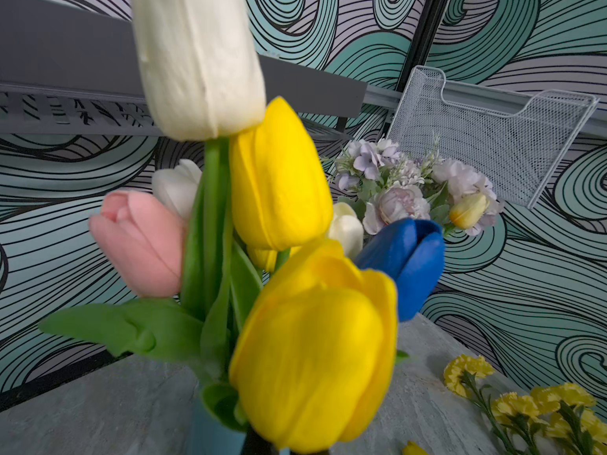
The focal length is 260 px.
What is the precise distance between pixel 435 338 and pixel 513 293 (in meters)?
0.171

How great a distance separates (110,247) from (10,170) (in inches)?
11.02

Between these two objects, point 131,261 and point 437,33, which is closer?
point 131,261

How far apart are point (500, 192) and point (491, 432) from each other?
1.148 ft

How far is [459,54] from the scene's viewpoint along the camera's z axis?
544 mm

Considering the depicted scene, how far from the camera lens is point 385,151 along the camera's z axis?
1.188ft

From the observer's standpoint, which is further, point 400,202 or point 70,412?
point 70,412

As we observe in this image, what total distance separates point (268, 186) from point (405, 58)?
640mm

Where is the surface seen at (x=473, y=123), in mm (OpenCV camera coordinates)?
(286, -165, 475)

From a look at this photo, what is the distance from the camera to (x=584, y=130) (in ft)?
1.429

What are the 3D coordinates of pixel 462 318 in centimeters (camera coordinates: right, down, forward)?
(35.9, 19.5, 62.2)

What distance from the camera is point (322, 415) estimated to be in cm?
5.9

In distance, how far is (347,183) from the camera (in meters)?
0.379

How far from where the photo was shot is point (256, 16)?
0.343m

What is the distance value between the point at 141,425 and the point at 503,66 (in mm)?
772

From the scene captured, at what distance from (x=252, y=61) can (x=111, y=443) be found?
0.415m

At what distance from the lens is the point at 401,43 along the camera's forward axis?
0.550 m

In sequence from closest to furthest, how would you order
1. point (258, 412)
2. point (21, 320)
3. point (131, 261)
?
point (258, 412) < point (131, 261) < point (21, 320)

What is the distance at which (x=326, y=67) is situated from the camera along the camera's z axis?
0.454 metres

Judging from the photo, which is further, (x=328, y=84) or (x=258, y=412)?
(x=328, y=84)

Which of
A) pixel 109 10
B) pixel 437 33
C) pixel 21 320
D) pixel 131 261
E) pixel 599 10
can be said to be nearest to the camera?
pixel 131 261

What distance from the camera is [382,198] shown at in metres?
0.285

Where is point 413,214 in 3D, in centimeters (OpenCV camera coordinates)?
(10.5, -1.1, 26.5)
